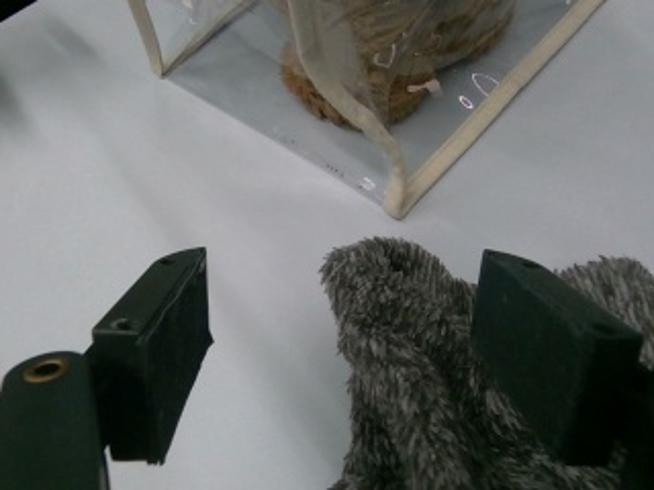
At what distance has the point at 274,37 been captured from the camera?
1.096 feet

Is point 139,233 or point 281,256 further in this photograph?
point 139,233

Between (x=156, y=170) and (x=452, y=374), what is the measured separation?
0.726 ft

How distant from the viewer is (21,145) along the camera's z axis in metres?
0.334

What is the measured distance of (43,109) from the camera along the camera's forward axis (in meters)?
0.359

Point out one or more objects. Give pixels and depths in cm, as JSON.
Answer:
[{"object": "grey plush", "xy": [422, 358], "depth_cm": 12.8}]

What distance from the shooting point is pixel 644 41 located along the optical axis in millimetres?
244

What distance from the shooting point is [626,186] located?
200mm

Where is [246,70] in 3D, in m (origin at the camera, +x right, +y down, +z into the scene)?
(-0.059, -0.127, 0.318)

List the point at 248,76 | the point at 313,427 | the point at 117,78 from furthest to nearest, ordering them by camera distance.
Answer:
the point at 117,78
the point at 248,76
the point at 313,427

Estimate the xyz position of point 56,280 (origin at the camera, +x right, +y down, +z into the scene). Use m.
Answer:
(-0.157, 0.021, 0.245)

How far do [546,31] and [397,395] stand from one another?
243 millimetres

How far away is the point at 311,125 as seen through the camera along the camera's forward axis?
26.8 cm

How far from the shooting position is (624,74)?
235mm

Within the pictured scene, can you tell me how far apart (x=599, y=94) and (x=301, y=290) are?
17.9 centimetres

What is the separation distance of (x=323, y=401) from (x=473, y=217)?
10.6 cm

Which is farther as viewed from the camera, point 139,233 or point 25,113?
point 25,113

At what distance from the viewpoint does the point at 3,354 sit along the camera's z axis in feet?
0.736
